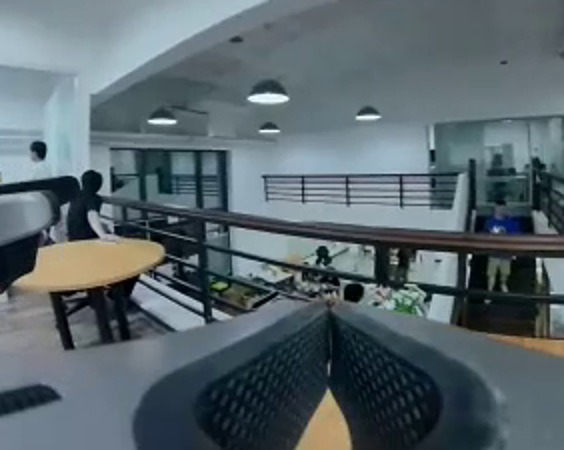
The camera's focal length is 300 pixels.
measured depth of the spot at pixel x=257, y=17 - 1496 millimetres.
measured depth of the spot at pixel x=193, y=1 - 1763 millimetres.
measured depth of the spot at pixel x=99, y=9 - 2810 millimetres.
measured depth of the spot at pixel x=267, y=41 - 4713 millimetres.
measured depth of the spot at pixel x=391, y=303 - 780 millimetres.
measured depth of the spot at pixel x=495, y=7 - 2864 millimetres.
